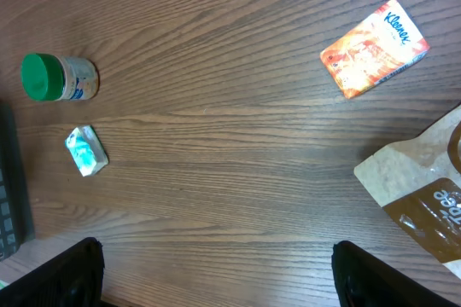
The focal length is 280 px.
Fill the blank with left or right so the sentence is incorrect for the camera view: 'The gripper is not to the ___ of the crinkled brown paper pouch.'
left
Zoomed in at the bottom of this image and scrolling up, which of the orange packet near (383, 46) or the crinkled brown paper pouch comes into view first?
the crinkled brown paper pouch
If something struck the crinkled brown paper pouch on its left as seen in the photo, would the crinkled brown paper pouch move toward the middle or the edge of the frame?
the edge
